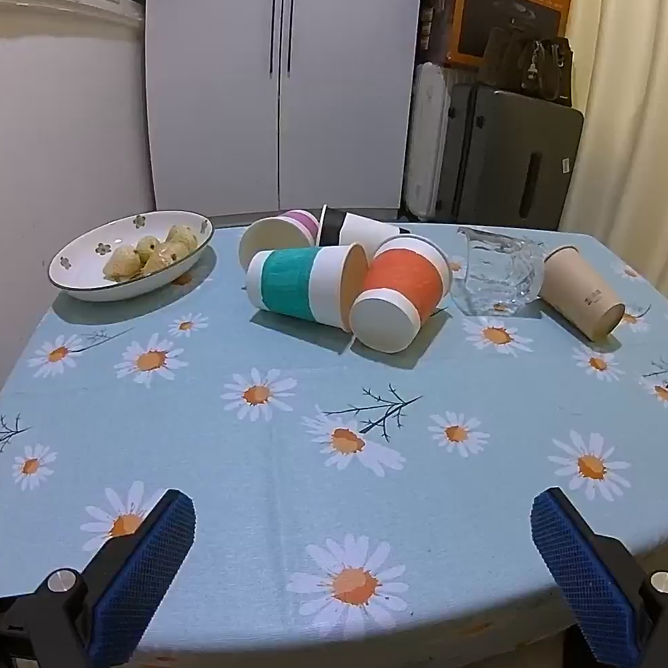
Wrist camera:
[request] Poking the orange-sleeved paper cup at (406, 282) so it drifts away from the tan cup at (573, 289): right or left side, as the camera sees it?
[reply] right
[request] From the camera, which is not to the right of the other, the orange-sleeved paper cup at (406, 282) or the tan cup at (573, 289)?
[reply] the orange-sleeved paper cup
